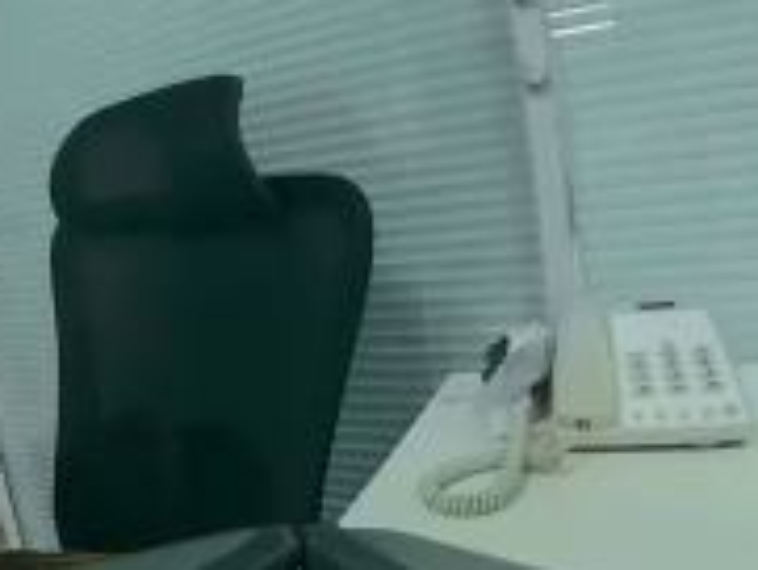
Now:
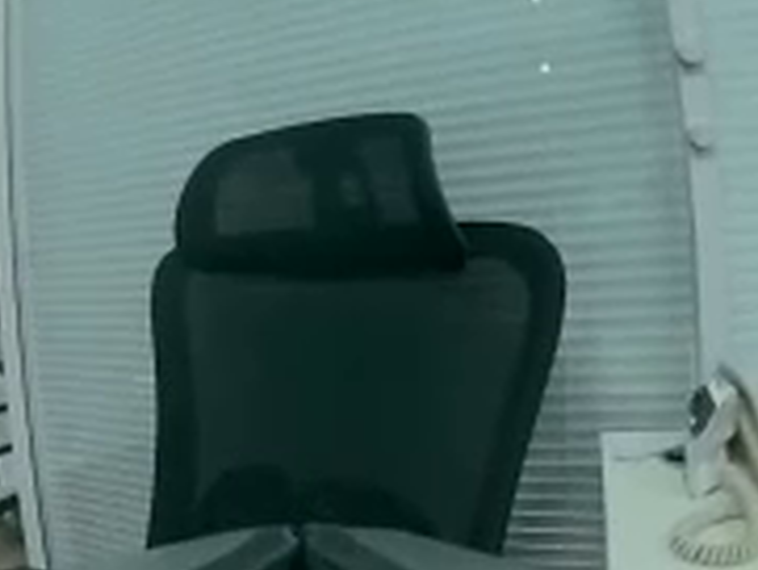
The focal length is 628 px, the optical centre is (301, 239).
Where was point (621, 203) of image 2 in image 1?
[469, 148]
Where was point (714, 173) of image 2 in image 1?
[551, 110]
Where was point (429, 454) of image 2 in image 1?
[263, 398]
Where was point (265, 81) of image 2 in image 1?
[147, 51]
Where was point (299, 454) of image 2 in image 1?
[164, 399]
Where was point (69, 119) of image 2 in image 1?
out of view
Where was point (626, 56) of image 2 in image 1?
out of view
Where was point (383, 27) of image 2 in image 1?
out of view
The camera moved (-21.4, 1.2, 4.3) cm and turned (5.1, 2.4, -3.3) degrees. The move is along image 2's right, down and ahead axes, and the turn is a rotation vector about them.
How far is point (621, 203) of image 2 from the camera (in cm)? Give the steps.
Same point in image 1: (469, 148)
Lens distortion: too large to triangulate
Depth ≈ 72.1 cm
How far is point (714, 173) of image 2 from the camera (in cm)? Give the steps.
Same point in image 1: (551, 110)
Lens distortion: too large to triangulate
Depth ≈ 65.4 cm
